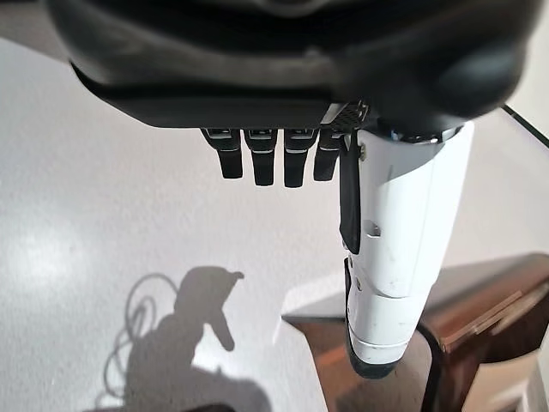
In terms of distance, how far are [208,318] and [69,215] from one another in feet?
1.149

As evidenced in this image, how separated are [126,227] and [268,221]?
0.309 m

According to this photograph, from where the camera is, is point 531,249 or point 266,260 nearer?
point 266,260

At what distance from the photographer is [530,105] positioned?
1227 millimetres

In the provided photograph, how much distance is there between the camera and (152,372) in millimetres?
464

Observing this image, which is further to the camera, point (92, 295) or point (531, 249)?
point (531, 249)

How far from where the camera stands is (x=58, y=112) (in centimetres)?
68.2

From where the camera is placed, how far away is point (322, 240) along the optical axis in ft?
2.314

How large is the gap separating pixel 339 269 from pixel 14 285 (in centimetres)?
63.1

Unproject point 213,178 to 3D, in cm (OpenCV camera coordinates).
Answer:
(-17.3, -5.8, 70.1)

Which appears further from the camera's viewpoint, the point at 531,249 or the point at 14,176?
the point at 531,249

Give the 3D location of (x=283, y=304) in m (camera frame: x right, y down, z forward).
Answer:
(0.004, 0.216, 0.588)

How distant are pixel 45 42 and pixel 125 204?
606 mm

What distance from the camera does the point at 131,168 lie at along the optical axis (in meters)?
0.653

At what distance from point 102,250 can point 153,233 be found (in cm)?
9.5

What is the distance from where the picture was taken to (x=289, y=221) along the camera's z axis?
2.315 feet

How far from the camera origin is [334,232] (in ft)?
2.404

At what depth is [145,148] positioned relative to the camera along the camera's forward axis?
69.5 centimetres

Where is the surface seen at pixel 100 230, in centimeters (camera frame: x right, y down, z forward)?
(-36.4, 5.7, 56.1)

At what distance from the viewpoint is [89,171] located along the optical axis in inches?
24.49

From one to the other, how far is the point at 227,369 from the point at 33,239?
0.433 meters
